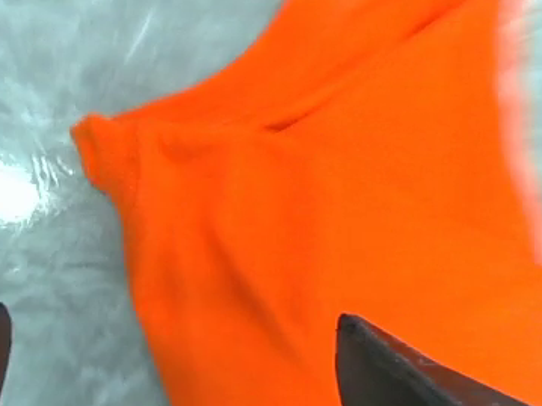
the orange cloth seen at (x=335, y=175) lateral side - Right
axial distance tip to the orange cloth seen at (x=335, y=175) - 0.143 m
